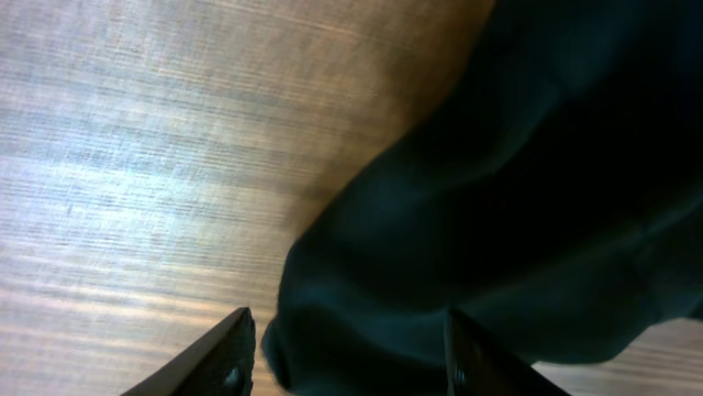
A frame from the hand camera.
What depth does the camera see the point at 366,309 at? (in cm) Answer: The point at 366,309 is at a depth of 11.9 centimeters.
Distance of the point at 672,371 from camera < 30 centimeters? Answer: Yes
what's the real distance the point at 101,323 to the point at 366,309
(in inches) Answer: The Euclidean distance from the point at 101,323 to the point at 366,309 measures 3.9 inches.
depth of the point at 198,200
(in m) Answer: The camera is separated from the point at 198,200 by 0.108 meters.
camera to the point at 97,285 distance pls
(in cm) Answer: The point at 97,285 appears at a camera distance of 12.1 centimeters.
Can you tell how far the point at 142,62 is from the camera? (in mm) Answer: The camera sees the point at 142,62 at a depth of 87 millimeters.
